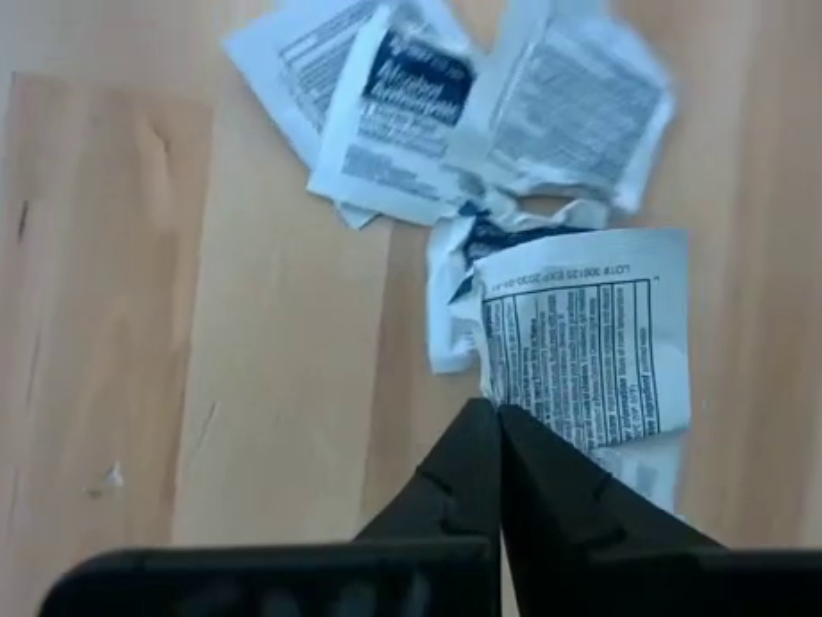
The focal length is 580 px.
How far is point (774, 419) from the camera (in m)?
0.162
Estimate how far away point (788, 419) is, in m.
0.163
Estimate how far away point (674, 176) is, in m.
0.155
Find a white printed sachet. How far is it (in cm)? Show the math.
Location: (570, 108)
Edge pixels: (482, 69), (662, 135)
Size in the image = √((662 − 482)² + (135 − 69)²) = 192 px
True size ≈ 5.1 cm
Distance from the camera = focal length × true size ÷ size in the image = 580 × 5.1 ÷ 192 = 15.4 cm
